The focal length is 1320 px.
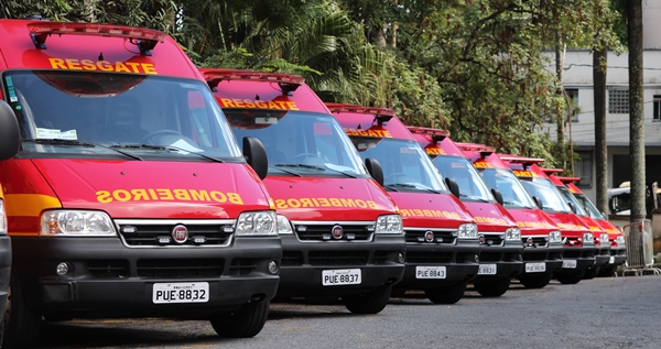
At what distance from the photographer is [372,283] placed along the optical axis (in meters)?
11.8

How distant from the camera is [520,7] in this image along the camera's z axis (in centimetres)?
3073

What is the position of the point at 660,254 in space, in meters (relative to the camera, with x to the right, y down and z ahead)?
(9.04, 2.20, 36.06)

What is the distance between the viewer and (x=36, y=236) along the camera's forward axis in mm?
8422

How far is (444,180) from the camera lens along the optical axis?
16.1m

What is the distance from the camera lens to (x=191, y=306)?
8.90 meters

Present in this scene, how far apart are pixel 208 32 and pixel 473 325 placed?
10.2m

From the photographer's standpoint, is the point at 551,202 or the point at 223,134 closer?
the point at 223,134

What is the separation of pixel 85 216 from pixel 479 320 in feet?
15.3

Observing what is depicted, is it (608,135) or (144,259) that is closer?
(144,259)

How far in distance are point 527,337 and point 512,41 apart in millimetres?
22142

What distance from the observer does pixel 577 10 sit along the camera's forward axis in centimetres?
2900

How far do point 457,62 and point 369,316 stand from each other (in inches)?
817

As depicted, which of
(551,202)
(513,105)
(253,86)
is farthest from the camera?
(513,105)

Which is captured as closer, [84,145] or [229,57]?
[84,145]

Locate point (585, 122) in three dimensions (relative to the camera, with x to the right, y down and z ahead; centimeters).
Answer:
(1263, -256, 6519)

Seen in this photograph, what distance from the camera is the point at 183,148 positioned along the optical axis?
960cm

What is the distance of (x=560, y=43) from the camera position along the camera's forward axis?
31281 millimetres

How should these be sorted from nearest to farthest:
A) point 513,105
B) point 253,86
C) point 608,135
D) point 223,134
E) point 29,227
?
point 29,227
point 223,134
point 253,86
point 513,105
point 608,135

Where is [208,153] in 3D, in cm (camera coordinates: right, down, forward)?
(-89, -15, 966)

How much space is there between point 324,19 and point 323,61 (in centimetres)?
69

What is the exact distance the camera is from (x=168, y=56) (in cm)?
1023

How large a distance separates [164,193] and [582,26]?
71.4 ft
